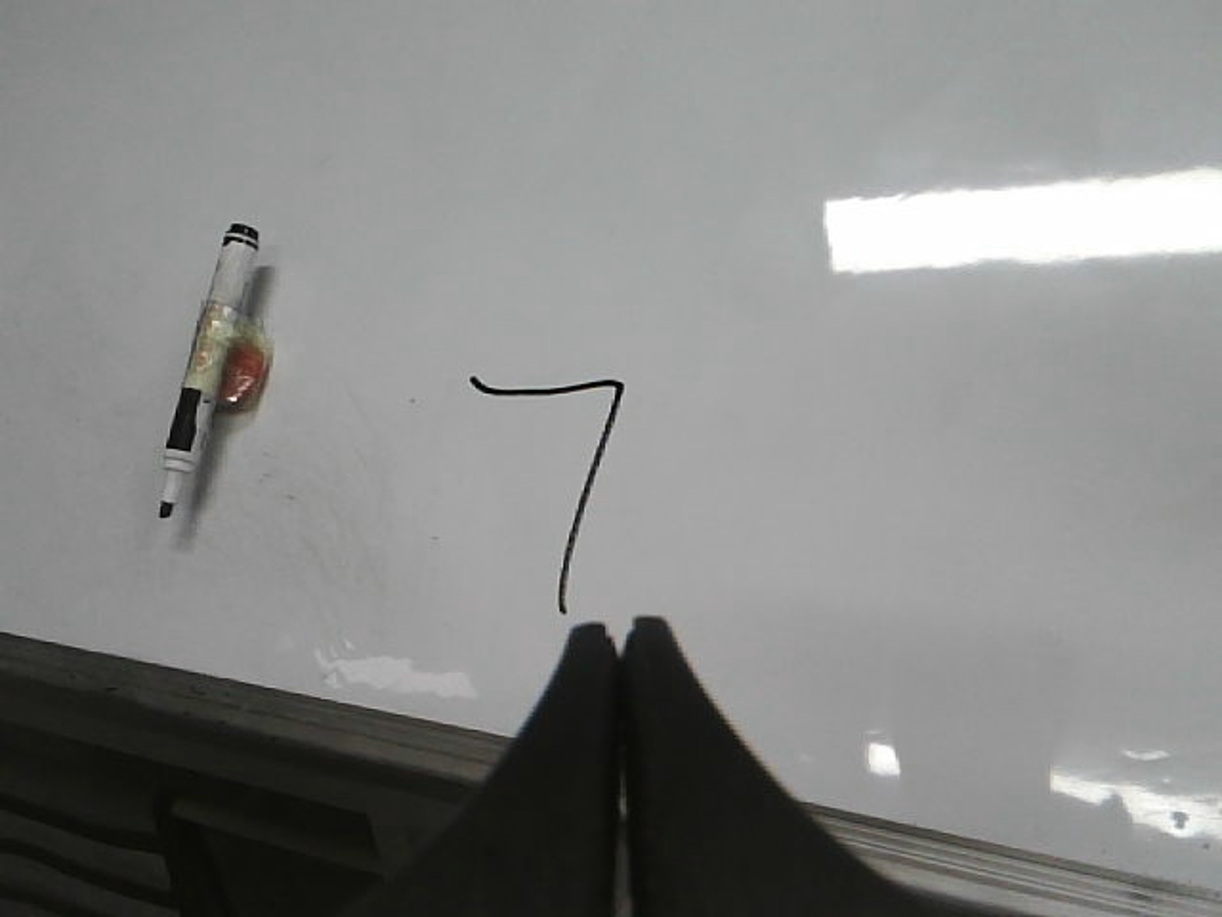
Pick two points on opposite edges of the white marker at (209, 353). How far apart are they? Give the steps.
Actual size ≈ 13.4 cm
Opposite edges: (166, 516), (243, 226)
Apparent size = √((243 - 166)² + (516 - 226)²) = 300 px
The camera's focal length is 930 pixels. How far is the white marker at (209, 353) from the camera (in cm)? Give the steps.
Depth = focal length × actual size / apparent size = 930 × 13.4 / 300 = 41.5 cm
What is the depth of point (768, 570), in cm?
32.6
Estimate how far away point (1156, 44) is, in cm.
32.3
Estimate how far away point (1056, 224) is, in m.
0.32
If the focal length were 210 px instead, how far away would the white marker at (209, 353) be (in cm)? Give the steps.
Depth = focal length × actual size / apparent size = 210 × 13.4 / 300 = 9.4 cm
